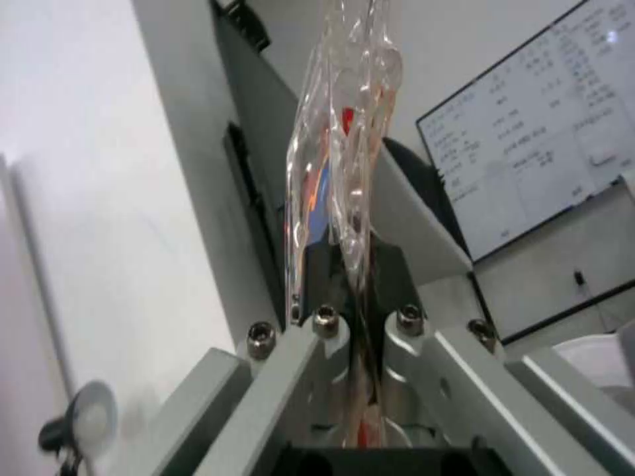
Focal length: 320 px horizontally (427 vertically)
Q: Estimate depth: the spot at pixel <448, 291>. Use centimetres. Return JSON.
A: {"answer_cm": 265}
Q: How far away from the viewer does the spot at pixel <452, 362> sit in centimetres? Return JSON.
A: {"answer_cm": 7}
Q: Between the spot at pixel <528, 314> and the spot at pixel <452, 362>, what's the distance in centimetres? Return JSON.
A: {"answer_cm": 296}
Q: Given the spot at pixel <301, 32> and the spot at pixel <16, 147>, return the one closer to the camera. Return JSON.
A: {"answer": "spot at pixel <16, 147>"}
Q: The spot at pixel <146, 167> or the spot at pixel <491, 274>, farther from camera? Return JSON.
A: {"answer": "spot at pixel <491, 274>"}
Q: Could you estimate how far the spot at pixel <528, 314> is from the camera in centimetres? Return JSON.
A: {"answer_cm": 252}
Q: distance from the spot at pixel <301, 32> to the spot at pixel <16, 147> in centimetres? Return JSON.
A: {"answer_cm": 249}
